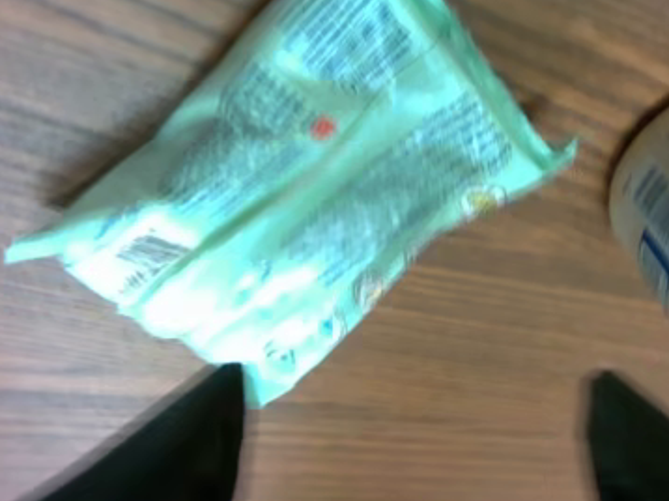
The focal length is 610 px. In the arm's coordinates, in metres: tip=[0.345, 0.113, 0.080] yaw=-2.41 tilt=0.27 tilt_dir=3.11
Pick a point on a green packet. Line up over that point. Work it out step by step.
Green packet: pixel (350, 139)
Where the gripper would land: (366, 175)
Gap right in the image ≈ -0.003 m
Gap up in the image ≈ 0.009 m
Image right, in the arm's axes = (cos(yaw), sin(yaw)) = (cos(-2.41), sin(-2.41)) = (-0.744, -0.668)
Image up, in the arm's axes = (-sin(yaw), cos(yaw)) = (0.668, -0.744)
Move = gap right · image right + gap up · image up = -0.003 · (-0.744, -0.668) + 0.009 · (0.668, -0.744) = (0.008, -0.005) m
Target = tip + move = (0.345, 0.113) + (0.008, -0.005) = (0.353, 0.108) m
Length of the move = √(0.008² + (-0.005)²) = 0.009 m
Already lined up (within 0.02 m)? 0.009 < 0.02, so yes
